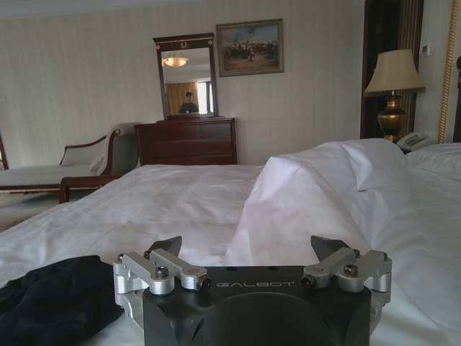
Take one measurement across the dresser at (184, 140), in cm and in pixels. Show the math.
Actual size ≈ 112.1 cm
Edges: (138, 140), (235, 140)
Size in pixels = 235 - 138 = 97 px
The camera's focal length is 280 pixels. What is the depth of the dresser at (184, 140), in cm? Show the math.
Depth = focal length · actual size / size in pixels = 280 · 112.1 / 97 = 323.6 cm
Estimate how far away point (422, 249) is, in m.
0.518
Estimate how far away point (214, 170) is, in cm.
159.1
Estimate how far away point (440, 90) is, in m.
2.010
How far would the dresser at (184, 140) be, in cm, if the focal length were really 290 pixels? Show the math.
Depth = focal length · actual size / size in pixels = 290 · 112.1 / 97 = 335.1 cm
